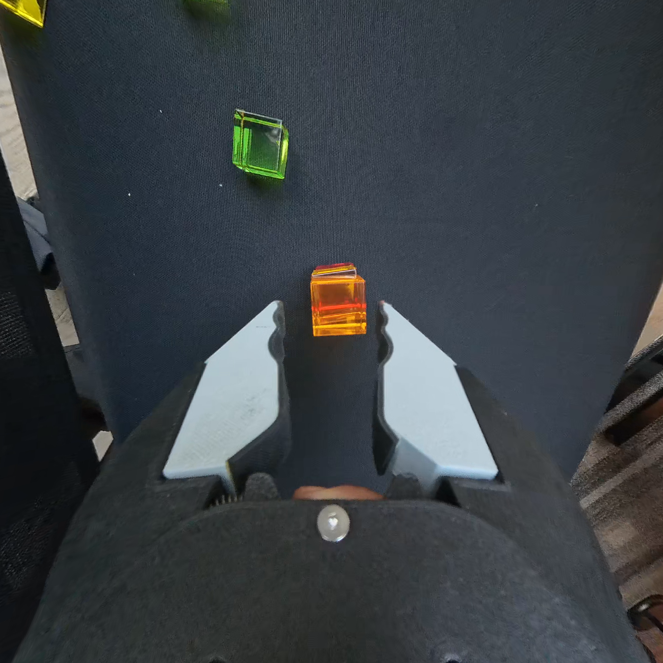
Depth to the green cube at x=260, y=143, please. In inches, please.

about 5.6 inches

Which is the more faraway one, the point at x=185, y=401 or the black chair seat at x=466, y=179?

the black chair seat at x=466, y=179

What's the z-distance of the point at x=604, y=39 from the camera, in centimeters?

about 15.7 centimeters

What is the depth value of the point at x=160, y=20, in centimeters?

about 14.2 centimeters

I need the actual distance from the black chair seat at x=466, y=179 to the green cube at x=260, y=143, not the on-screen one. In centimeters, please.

about 12.7 centimeters

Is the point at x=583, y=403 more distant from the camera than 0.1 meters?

yes

